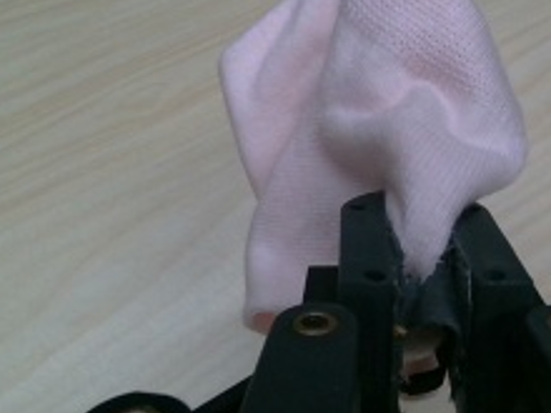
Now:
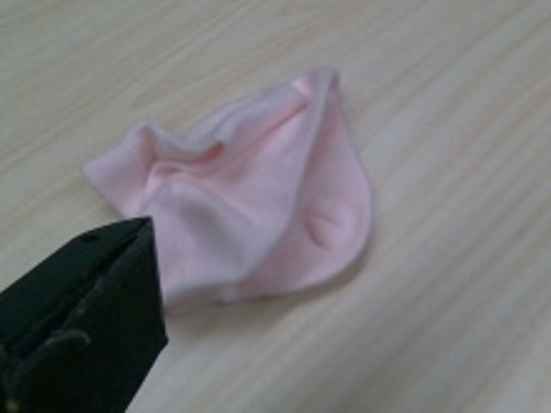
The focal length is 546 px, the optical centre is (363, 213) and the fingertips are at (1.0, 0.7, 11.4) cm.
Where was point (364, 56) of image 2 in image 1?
[492, 11]
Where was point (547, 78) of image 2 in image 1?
out of view
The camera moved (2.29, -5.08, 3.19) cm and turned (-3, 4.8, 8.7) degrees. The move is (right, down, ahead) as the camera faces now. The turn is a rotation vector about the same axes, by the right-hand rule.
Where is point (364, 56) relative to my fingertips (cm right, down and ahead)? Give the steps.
In image 1: (492, 11)
Lens distortion: small
With the camera's turn undone = (492, 11) rotated by (3, -4.8, -8.7) degrees = (413, -33)
Shift in y = -33 − 56 = -89 px
Pixels from centre = -33 − 213 = -246 px
Depth = (focal length × move down − pixels from centre × move ahead) / shift = (546 × (-5.08) − (-246) × 3.19) / (-89) = (-2773.68 − (-784.74)) / (-89) = -1988.94 / (-89) = 22.3 cm
Right of the camera = (x − centre x) × depth / focal length = (364 − 363) × 22.3 / 546 = 0.0 cm
Down from the camera = (y − centre y) × depth / focal length = (56 − 213) × 22.3 / 546 = -6.4 cm
From the fingertips = (right, down, depth) − fingertips = (0.0, -6.4, 22.3) − (1.0, 0.7, 11.4) = (-1.0, -7.1, 10.9) cm
Would the fingertips close on that exact spot? no
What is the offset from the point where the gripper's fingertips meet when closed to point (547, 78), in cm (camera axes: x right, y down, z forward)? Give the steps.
In image 1: out of view, so can't triangulate
Estimated depth ≈ 22.3 cm
Right of the camera = (x − centre x) × depth / focal length = (547 − 363) × 22.3 / 546 = 7.5 cm
Down from the camera = (y − centre y) × depth / focal length = (78 − 213) × 22.3 / 546 = -5.5 cm
From the fingertips = (right, down, depth) − fingertips = (7.5, -5.5, 22.3) − (1.0, 0.7, 11.4) = (6.5, -6.2, 10.9) cm
Would the fingertips close on that exact spot? no
